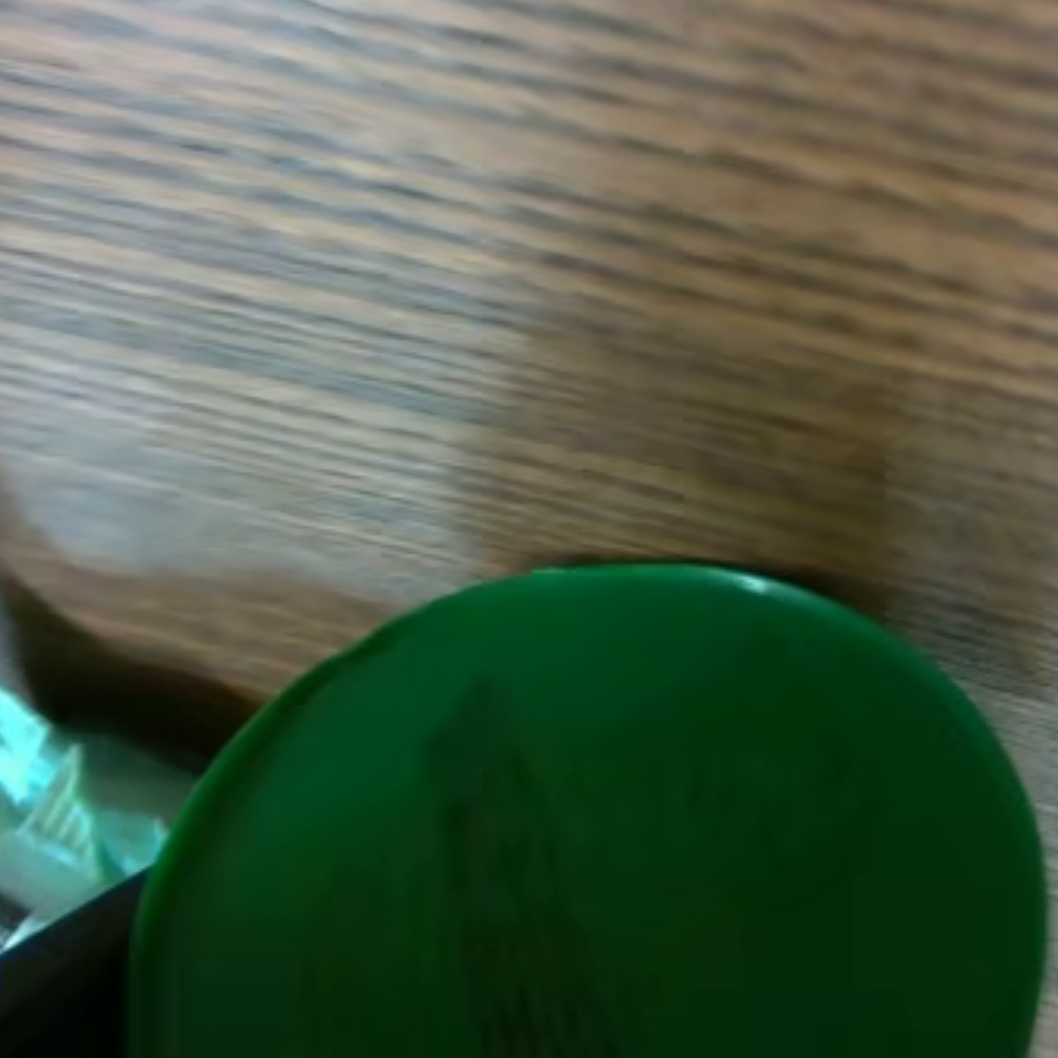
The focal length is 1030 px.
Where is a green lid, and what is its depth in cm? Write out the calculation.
Pixel: (609, 839)
Opposite edges: (177, 826), (1031, 826)
Size in pixels = 1031 − 177 = 854 px
Physical size ≈ 6.6 cm
Depth = focal length × physical size ÷ size in pixels = 1030 × 6.6 ÷ 854 = 8.0 cm
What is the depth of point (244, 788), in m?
0.074
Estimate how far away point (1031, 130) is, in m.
0.076
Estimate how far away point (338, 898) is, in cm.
7.2
